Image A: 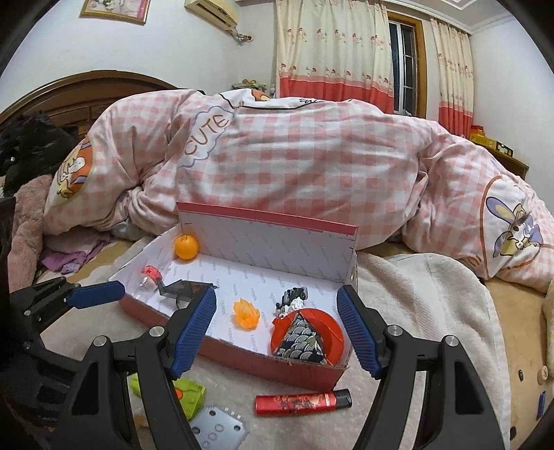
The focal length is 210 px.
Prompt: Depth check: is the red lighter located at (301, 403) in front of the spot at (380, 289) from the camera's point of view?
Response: yes

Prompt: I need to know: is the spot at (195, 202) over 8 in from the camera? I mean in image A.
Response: yes

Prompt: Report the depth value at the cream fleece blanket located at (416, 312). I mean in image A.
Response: 8.5 in

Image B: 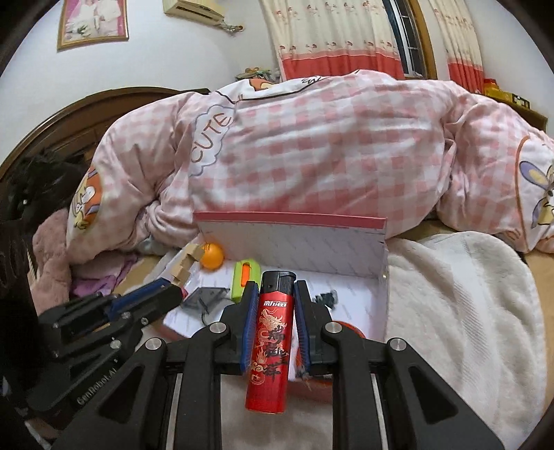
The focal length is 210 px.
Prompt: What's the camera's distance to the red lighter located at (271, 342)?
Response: 3.8 in

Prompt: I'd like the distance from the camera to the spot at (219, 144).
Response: 12.0 in

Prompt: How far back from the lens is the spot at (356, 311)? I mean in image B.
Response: 8.6 in

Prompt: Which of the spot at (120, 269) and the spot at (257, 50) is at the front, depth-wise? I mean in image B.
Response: the spot at (120, 269)

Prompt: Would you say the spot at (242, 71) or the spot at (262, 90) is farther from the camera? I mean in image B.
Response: the spot at (242, 71)

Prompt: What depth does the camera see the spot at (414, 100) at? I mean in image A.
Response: 72.8 in

